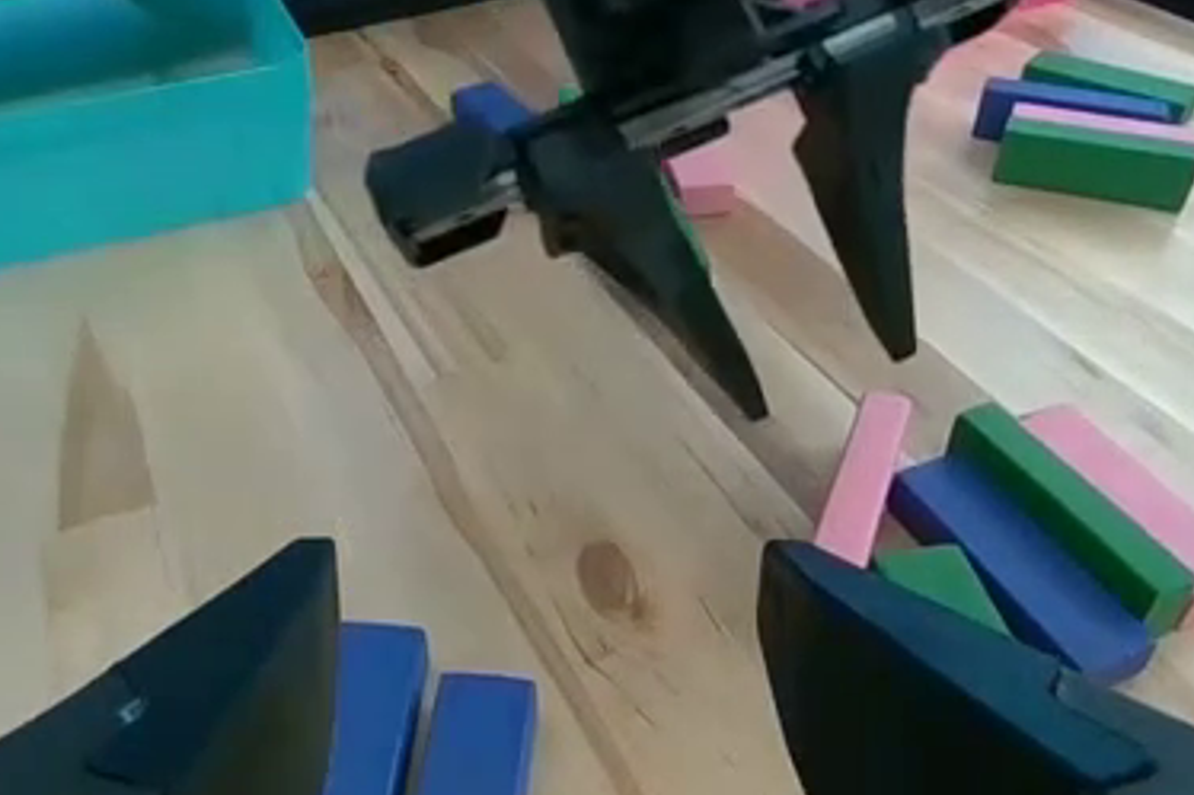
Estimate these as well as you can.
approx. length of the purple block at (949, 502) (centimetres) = 7.5
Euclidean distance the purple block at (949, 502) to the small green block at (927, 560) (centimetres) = 2.5
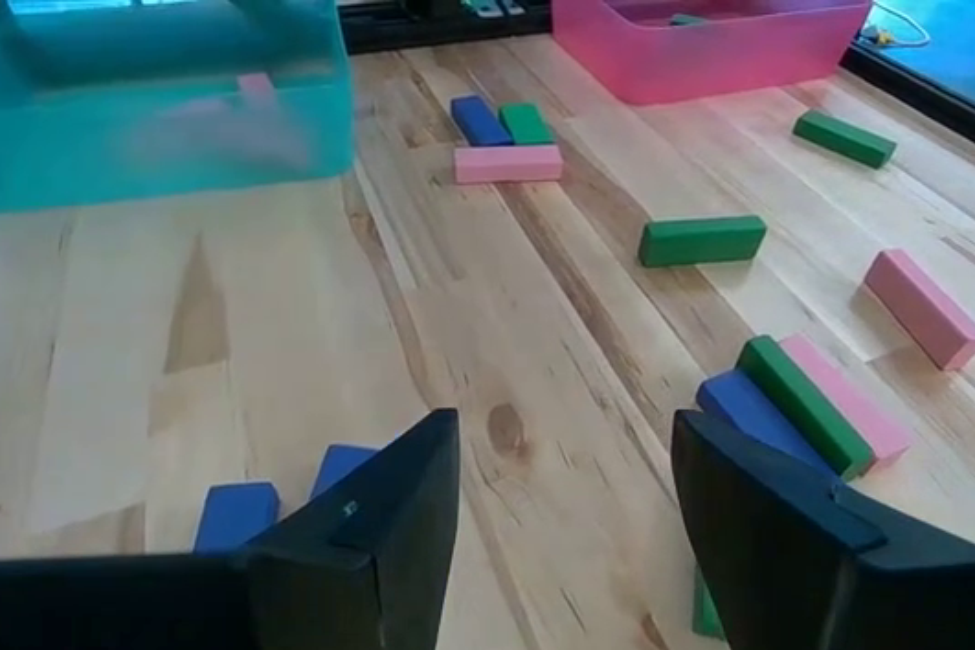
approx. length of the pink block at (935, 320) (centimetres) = 7.4
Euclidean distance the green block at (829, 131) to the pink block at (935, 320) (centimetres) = 21.7
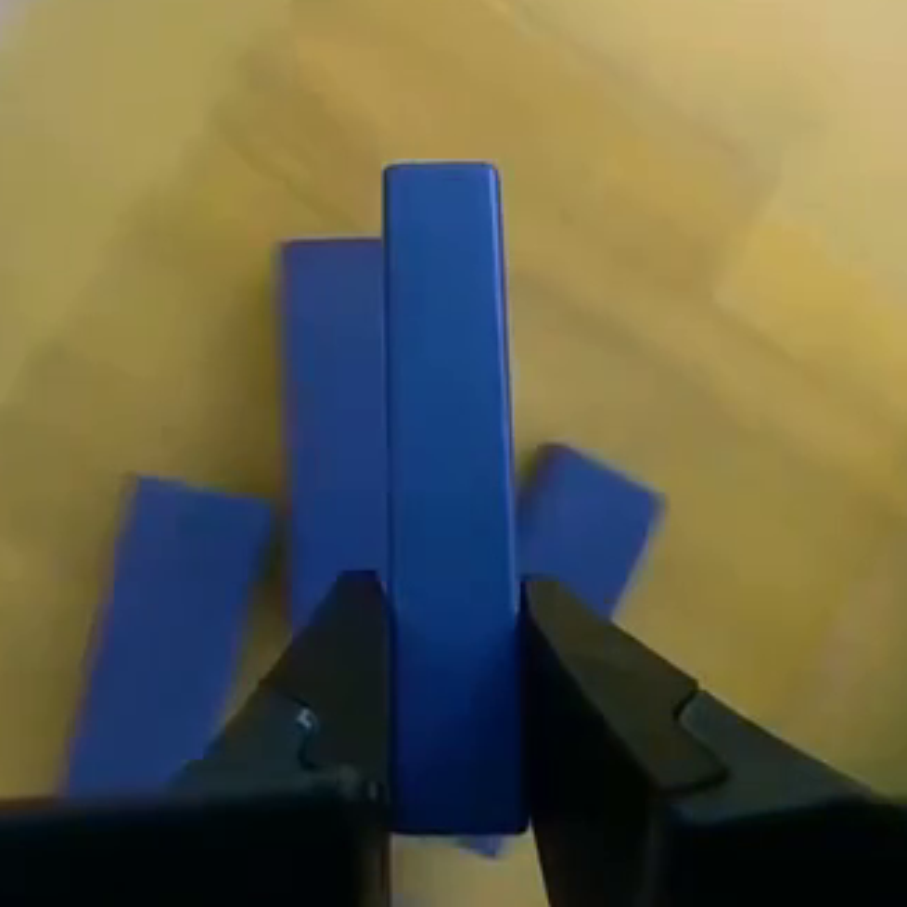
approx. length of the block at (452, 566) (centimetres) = 7.6
